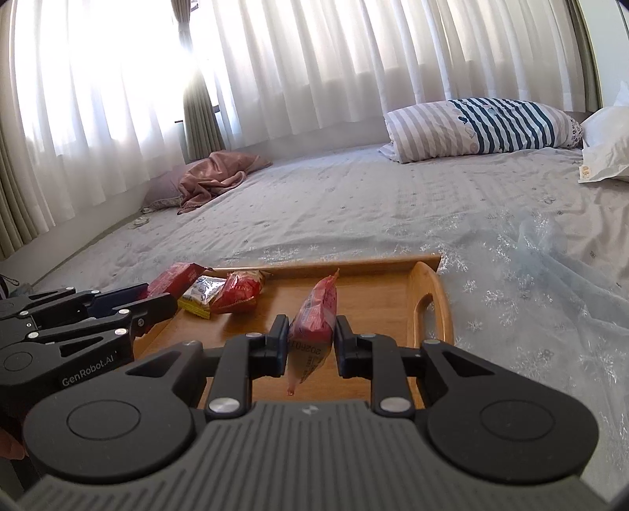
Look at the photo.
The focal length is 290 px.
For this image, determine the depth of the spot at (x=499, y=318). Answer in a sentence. The camera's distance to the spot at (x=499, y=318) comes out to 23.4 centimeters.
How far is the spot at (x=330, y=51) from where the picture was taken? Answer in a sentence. From the lens, the spot at (x=330, y=51) is about 129.9 centimeters away.
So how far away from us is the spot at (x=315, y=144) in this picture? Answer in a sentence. The range from the camera to the spot at (x=315, y=144) is 158.0 centimeters.
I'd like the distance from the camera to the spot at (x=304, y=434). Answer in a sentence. The estimated depth of the spot at (x=304, y=434) from the camera is 4.8 centimeters.
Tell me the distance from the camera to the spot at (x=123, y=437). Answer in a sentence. The camera is separated from the spot at (x=123, y=437) by 4.0 centimeters.
